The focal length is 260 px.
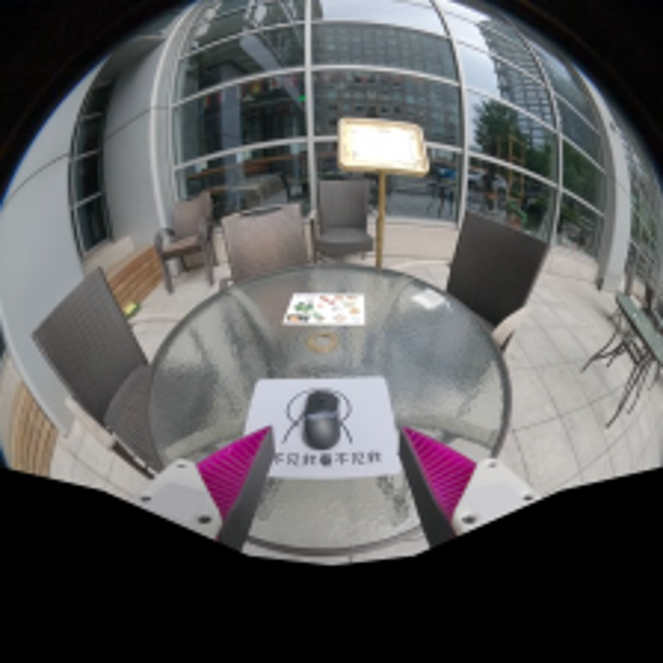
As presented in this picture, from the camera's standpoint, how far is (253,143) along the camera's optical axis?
241.5cm

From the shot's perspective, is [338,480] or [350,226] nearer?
[338,480]

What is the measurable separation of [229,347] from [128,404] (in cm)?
74.2

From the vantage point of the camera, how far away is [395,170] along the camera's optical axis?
1.015 meters

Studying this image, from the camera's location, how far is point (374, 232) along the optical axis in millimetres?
2865

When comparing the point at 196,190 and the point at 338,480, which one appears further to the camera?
the point at 196,190

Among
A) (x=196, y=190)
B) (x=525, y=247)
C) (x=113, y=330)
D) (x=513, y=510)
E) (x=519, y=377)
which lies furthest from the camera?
(x=196, y=190)

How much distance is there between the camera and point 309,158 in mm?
2405

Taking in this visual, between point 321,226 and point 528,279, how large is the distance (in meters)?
2.113

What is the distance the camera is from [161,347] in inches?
24.56

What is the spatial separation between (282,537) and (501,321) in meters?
1.347

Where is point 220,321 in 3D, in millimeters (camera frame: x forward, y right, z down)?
(715, -329, -28)

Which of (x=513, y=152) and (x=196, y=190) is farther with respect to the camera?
(x=196, y=190)

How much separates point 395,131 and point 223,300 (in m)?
1.141

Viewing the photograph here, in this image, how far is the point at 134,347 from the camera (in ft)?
3.274

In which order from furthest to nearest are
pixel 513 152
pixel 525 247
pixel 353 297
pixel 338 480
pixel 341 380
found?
pixel 513 152 > pixel 525 247 > pixel 353 297 > pixel 341 380 > pixel 338 480

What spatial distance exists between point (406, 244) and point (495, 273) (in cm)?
198.7

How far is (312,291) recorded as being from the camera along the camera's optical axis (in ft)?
2.683

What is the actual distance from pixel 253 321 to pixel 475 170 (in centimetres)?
331.3

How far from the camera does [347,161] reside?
39.72 inches

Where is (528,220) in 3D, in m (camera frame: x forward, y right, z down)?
(2.667, 2.864, -1.607)

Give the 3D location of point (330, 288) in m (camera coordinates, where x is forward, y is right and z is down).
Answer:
(0.829, -0.007, -0.136)

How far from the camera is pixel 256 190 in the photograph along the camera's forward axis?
2.869m
